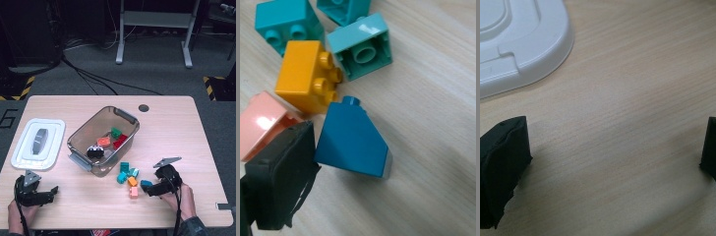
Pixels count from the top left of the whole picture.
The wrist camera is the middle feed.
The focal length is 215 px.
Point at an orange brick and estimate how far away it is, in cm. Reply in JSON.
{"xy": [303, 82], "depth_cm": 10.8}
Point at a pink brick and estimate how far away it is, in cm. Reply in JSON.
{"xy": [256, 128], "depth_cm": 10.2}
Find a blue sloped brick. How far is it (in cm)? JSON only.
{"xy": [352, 142], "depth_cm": 8.7}
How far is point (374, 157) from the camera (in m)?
0.09
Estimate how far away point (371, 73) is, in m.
0.14
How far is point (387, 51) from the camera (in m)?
0.13
